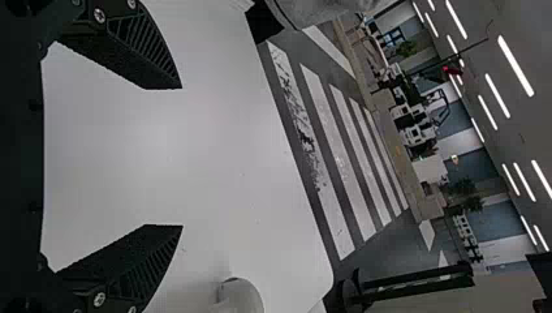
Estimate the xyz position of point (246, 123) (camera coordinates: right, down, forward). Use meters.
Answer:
(-0.070, -0.067, 0.592)

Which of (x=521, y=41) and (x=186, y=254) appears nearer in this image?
(x=186, y=254)

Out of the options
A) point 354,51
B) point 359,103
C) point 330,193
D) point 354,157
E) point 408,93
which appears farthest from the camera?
point 408,93

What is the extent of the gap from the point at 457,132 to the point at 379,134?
30.402 feet

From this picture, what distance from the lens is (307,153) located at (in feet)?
8.88

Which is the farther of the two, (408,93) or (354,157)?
(408,93)

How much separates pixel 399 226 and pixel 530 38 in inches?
134.73

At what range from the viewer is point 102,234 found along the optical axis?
287 millimetres

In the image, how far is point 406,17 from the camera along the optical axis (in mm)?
13898

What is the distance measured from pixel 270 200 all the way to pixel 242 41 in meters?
0.43

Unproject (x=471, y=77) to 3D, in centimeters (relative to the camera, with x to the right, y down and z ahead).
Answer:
(603.3, -244.7, 883.5)

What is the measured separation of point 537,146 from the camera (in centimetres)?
600.6

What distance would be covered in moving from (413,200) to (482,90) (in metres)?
4.80

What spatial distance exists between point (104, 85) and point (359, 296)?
2.33m

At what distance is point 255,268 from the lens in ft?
1.48

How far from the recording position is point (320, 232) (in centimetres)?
230.7

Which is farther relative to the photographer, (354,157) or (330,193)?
(354,157)

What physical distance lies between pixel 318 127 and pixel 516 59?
4373 mm

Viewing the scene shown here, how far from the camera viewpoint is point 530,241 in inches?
453.63

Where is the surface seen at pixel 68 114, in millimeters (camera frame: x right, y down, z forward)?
(-232, -45, 306)

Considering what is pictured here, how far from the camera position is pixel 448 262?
7636 mm

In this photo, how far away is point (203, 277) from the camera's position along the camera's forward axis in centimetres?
36.5

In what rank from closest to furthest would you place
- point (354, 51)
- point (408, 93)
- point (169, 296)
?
point (169, 296) < point (354, 51) < point (408, 93)
